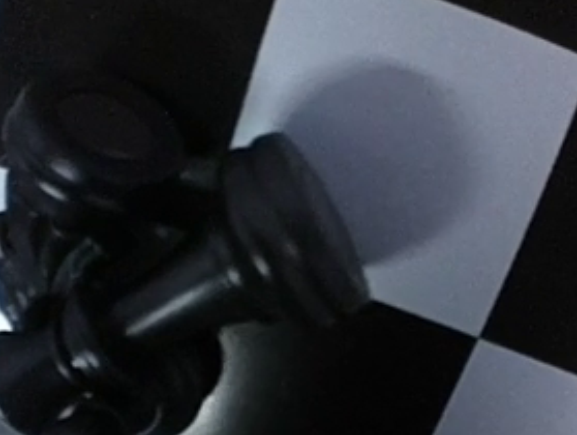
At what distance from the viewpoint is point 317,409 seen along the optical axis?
7.9cm

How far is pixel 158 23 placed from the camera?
0.235 feet

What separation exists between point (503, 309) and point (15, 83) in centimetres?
5.9

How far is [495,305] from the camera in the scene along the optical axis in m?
0.07

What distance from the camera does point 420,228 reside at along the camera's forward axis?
72 millimetres

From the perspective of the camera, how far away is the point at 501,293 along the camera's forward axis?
0.07 metres

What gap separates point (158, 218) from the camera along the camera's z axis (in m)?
0.07

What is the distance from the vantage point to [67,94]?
6.5 centimetres

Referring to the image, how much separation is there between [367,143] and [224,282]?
0.85 inches

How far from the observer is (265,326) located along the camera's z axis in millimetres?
78

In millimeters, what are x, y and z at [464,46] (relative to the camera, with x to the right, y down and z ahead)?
(17, -17, 67)

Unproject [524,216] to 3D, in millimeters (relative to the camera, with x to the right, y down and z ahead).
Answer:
(24, 0, 70)

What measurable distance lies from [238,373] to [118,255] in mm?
21

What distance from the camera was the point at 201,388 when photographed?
0.255 ft

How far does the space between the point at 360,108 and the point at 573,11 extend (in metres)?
0.02

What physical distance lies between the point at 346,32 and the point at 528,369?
0.04 m

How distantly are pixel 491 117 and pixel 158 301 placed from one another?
1.45 inches

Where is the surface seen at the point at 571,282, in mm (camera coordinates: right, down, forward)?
(30, 6, 71)
